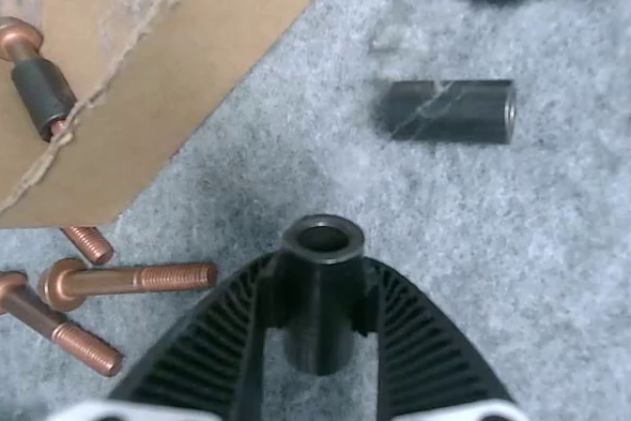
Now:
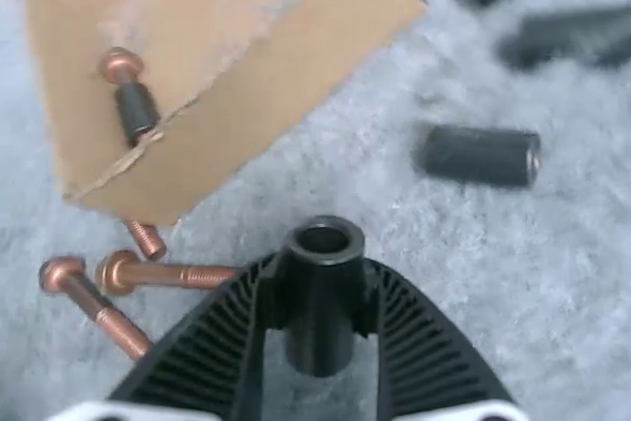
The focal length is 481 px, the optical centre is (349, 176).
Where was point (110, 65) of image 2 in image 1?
[2, 41]
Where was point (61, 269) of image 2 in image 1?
out of view
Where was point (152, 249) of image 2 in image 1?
[97, 253]
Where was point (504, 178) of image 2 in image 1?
[479, 135]
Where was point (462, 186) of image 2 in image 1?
[432, 147]
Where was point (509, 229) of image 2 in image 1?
[488, 188]
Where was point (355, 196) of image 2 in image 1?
[314, 169]
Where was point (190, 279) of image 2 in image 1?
[145, 282]
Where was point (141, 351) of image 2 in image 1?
[108, 364]
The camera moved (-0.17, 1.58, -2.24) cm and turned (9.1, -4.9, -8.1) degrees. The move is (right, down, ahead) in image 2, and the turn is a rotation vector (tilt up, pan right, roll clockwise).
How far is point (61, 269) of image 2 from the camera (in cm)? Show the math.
Match in image 1: out of view, so can't triangulate
Depth ~ 23.1 cm
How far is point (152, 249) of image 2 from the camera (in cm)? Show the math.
Match in image 1: (97, 253)
Lens distortion: small
Without the rotation = (97, 253) rotated by (-9.1, 4.9, 8.1) degrees = (127, 295)
Disparity in y = 295 - 249 = 46 px
Pixels from centre = 295 - 176 = 119 px
Depth = (focal length * move down - pixels from centre * move ahead) / disparity = (481 * 1.58 - 119 * (-2.24)) / 46 = (759.98 - (-266.56)) / 46 = 1026.54 / 46 = 22.3 cm
